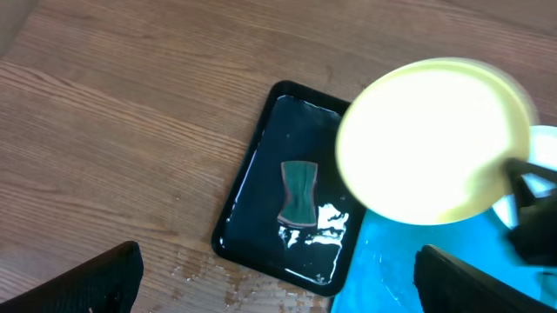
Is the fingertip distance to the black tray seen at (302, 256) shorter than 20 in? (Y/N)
Y
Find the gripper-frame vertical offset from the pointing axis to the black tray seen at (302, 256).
9.2 in down
